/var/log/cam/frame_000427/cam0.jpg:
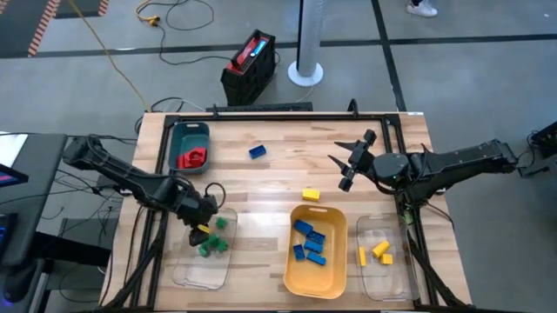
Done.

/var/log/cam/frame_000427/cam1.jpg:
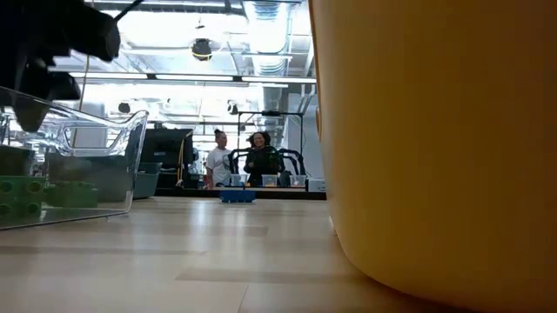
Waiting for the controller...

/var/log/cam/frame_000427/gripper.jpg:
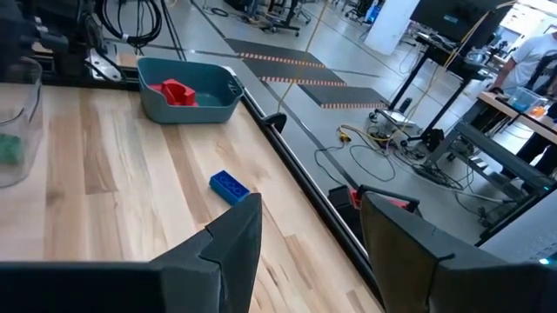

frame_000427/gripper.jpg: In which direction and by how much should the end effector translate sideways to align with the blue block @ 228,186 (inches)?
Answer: left by 4.1 inches
